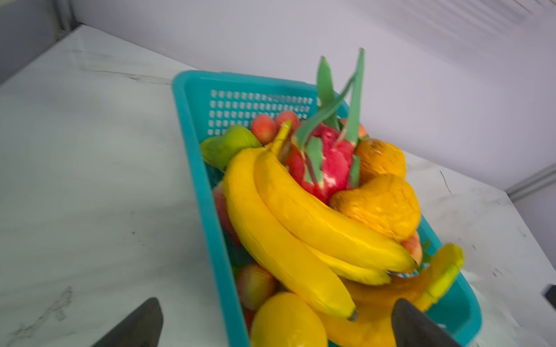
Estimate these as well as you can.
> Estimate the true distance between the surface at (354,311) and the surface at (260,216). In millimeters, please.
In the real scene, the surface at (354,311) and the surface at (260,216) are separated by 110 millimeters, point to point.
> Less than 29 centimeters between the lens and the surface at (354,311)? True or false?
True
